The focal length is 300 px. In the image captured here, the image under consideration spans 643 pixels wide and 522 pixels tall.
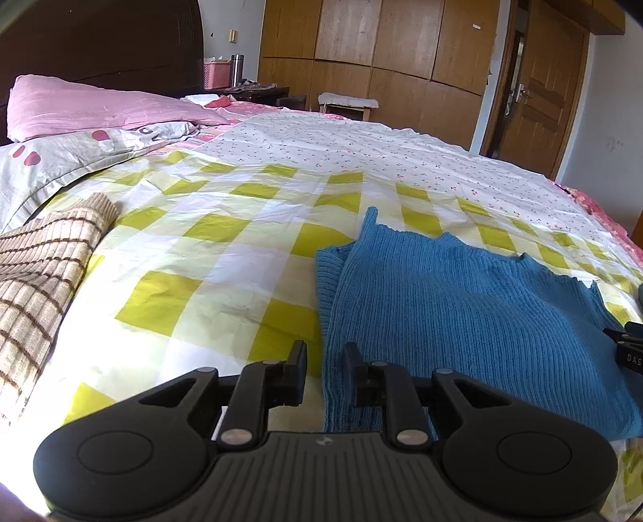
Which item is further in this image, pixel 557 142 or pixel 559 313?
pixel 557 142

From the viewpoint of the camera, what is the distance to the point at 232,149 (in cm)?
58.0

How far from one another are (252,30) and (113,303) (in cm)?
224.7

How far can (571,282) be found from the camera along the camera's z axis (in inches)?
10.98

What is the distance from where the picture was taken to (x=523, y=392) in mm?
153

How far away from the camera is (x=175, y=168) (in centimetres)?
43.2

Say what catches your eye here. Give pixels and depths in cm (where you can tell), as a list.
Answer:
- blue ribbed knit sweater [462, 305]: 21.2 cm
- green-and-white checked bedsheet [225, 257]: 24.6 cm
- beige striped knit garment [40, 277]

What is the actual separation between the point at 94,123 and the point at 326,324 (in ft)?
2.058

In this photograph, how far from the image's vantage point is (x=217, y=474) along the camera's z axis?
0.152 ft

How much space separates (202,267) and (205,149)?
1.502ft

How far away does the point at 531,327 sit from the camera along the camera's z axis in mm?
190

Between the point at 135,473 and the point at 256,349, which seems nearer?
the point at 135,473

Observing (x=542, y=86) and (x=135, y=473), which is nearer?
(x=135, y=473)

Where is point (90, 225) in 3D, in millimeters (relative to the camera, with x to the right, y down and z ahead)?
(-231, -52, 227)

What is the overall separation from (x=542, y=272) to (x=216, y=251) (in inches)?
14.15

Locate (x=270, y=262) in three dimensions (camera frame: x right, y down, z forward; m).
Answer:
(-0.045, -0.013, 0.248)

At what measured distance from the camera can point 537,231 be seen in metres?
0.453

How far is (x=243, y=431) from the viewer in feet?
0.202
